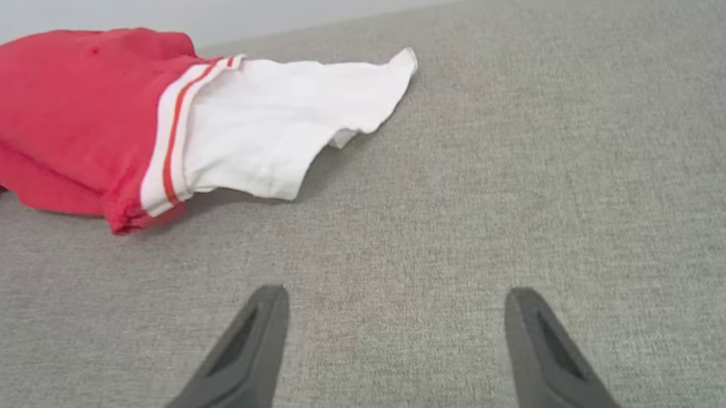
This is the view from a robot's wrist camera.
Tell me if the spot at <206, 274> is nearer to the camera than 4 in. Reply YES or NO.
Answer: NO
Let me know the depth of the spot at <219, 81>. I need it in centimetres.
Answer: The spot at <219, 81> sits about 28.1 cm away.
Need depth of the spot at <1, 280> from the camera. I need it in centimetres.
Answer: The camera is 25.9 cm from the spot at <1, 280>.
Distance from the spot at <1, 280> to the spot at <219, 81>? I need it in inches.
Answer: approx 5.4 in
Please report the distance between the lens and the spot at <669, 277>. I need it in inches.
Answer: It's 7.2 in away.
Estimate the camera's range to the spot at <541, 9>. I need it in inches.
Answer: Close to 13.0 in.
